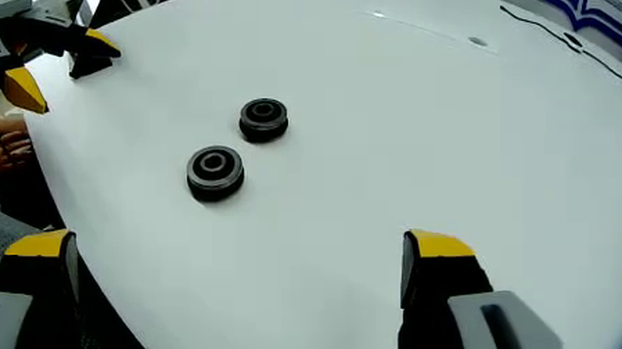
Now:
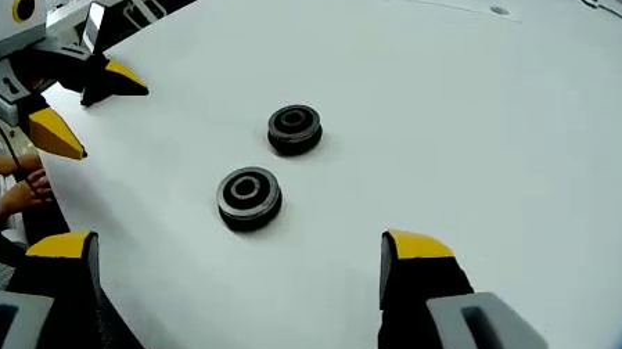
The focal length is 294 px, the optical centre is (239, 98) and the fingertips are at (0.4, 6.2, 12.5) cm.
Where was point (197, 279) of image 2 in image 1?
[161, 238]
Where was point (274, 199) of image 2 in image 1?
[237, 175]
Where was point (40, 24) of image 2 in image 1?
out of view
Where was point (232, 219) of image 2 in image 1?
[197, 188]
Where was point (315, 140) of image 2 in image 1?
[281, 130]
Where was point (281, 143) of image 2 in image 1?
[250, 130]
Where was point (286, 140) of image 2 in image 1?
[254, 128]
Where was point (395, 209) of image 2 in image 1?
[358, 200]
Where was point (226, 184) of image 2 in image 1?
[196, 158]
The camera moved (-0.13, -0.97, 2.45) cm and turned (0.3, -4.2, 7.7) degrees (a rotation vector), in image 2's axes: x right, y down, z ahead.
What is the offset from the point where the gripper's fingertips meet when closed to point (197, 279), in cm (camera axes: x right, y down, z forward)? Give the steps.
Match in image 1: (161, 238)
Lens distortion: too large to triangulate
Estimated depth ~ 15.5 cm
Right of the camera ~ -2.6 cm
Down from the camera ~ 11.1 cm
Offset = (right, down, depth) - fingertips = (-2.6, 11.1, 15.5) - (0.4, 6.2, 12.5) = (-3.0, 4.9, 3.0) cm
Would closing now pinch that exact spot? no
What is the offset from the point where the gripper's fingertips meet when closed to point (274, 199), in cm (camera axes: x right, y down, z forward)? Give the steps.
Match in image 1: (237, 175)
Lens distortion: too large to triangulate
Estimated depth ~ 17.6 cm
Right of the camera ~ 2.2 cm
Down from the camera ~ 6.4 cm
Offset = (right, down, depth) - fingertips = (2.2, 6.4, 17.6) - (0.4, 6.2, 12.5) = (1.8, 0.2, 5.1) cm
Would closing now pinch that exact spot? no
